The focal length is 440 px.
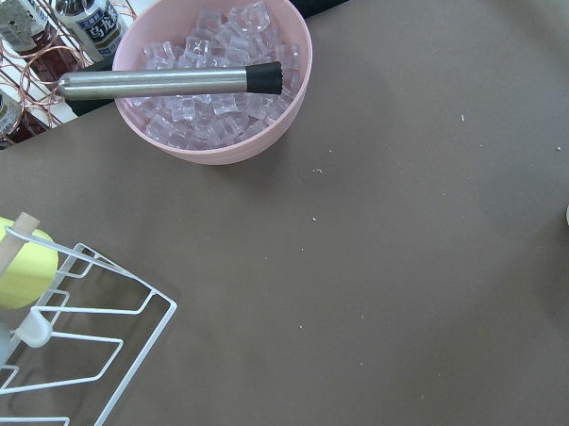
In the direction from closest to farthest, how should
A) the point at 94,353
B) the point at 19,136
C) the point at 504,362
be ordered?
the point at 504,362, the point at 94,353, the point at 19,136

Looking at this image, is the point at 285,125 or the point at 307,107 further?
the point at 307,107

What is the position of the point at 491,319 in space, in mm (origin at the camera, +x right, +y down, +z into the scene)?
(193, 99, 411)

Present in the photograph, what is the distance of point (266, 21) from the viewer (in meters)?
0.467

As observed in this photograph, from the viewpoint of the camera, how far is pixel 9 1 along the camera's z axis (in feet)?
1.716

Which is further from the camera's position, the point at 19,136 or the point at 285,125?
the point at 19,136

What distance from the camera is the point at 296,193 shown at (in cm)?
47.3

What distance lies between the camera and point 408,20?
1.727 feet

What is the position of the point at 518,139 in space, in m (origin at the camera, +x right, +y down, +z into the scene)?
(0.246, -0.078, 0.463)

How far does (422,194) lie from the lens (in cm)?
45.6

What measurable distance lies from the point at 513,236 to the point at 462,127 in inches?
4.99

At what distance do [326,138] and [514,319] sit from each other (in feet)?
0.856

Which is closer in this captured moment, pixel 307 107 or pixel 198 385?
pixel 198 385

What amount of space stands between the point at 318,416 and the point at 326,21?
445 mm

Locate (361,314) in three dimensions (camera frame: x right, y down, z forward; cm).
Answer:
(7.5, 9.8, 42.5)

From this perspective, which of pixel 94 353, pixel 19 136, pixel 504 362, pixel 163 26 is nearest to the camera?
pixel 504 362

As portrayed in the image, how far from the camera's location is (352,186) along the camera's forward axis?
469 mm

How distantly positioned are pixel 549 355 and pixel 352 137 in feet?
0.932

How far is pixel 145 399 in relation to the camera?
42.4 centimetres

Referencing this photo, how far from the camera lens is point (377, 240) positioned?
44.6 cm

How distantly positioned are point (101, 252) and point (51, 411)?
16.4cm

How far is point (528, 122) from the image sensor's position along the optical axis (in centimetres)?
46.7

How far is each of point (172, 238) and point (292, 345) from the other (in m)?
0.171
